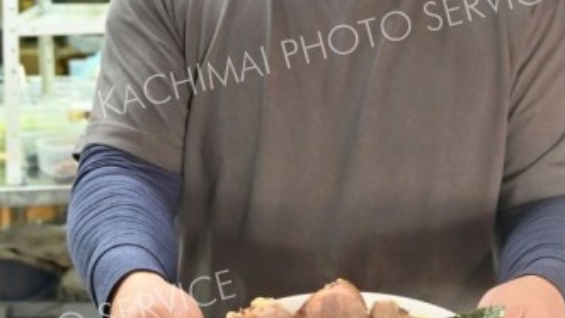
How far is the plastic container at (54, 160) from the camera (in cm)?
286.7
